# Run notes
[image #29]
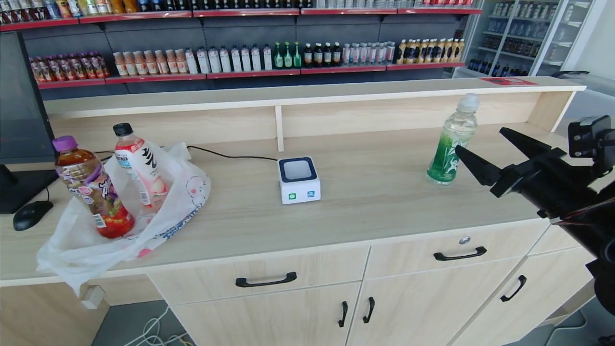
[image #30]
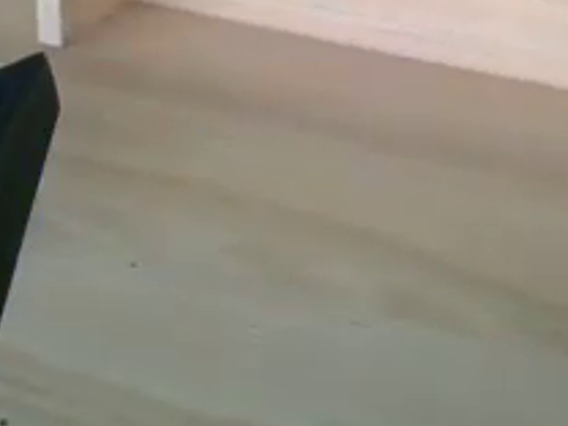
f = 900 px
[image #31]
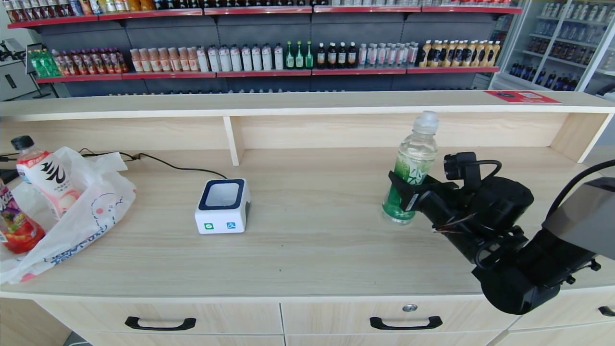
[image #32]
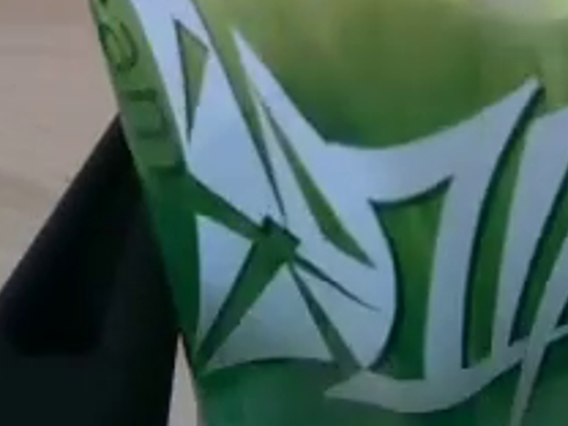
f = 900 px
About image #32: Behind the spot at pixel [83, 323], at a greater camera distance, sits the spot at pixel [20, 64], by 23 centimeters.
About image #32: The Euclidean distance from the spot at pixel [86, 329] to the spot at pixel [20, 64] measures 25 centimeters.
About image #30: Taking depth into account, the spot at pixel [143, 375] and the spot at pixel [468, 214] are 19 centimeters apart.
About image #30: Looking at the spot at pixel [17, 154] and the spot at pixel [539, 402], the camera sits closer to the spot at pixel [17, 154].
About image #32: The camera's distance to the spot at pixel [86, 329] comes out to 9 centimeters.
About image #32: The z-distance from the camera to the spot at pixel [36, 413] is 8 centimeters.
